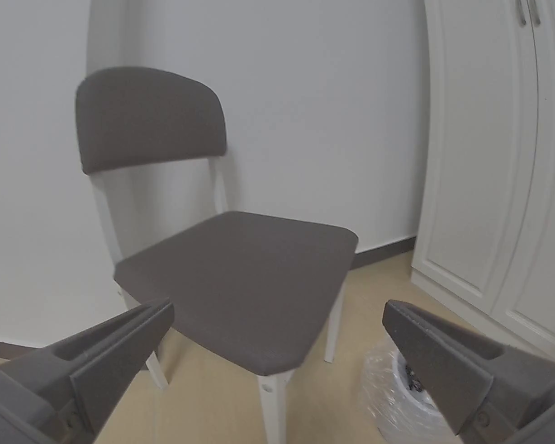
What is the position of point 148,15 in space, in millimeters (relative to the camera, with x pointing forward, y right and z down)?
(483, -408, -624)

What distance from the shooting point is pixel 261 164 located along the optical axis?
791 mm

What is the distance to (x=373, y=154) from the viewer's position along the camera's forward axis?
92.1 centimetres

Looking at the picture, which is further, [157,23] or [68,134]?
[157,23]

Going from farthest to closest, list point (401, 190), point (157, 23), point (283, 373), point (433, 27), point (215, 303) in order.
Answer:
1. point (401, 190)
2. point (433, 27)
3. point (157, 23)
4. point (215, 303)
5. point (283, 373)

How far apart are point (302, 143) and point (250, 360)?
2.389ft

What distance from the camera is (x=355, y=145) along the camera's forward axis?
879 mm

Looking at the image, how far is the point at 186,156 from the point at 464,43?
931mm

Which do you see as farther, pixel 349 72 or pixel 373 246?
pixel 373 246

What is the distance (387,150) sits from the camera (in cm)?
93.7

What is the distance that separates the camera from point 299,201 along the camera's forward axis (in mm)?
891

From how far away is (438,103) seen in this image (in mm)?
673

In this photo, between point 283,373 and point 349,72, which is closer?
point 283,373

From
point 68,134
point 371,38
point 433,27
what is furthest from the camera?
point 371,38

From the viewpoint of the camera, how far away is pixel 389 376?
38.1cm

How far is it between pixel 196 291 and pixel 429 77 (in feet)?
4.216

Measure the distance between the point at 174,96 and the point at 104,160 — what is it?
0.706 ft

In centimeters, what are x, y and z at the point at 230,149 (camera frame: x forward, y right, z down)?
(73.9, -15.6, -23.7)

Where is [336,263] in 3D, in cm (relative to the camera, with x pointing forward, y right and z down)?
(39.7, 10.1, 7.3)

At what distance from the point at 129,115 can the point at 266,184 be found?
1.732 ft

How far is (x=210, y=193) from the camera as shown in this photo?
76.3cm

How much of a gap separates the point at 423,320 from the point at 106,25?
74.7 centimetres

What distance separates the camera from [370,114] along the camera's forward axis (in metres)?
0.848
